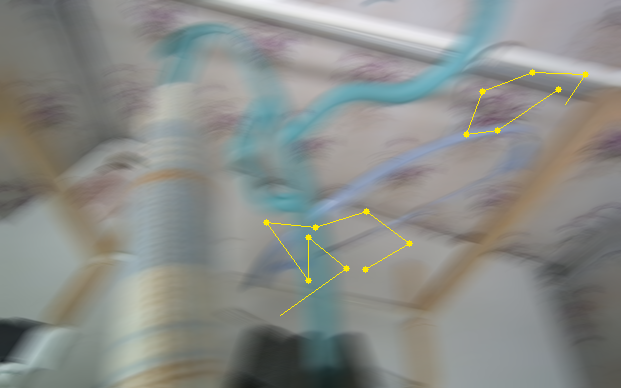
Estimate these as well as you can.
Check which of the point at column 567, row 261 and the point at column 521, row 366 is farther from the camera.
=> the point at column 567, row 261
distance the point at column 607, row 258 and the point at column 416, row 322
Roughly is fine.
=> 0.46 m
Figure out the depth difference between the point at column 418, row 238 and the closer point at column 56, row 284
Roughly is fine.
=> 0.16 m
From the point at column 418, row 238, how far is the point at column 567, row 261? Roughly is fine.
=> 0.35 m
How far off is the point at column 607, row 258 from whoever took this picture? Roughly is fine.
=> 0.58 m
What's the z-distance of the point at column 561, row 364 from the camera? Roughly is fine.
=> 0.51 m
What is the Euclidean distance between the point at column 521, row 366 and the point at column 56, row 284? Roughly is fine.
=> 0.83 m
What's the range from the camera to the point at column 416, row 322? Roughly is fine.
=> 0.52 m
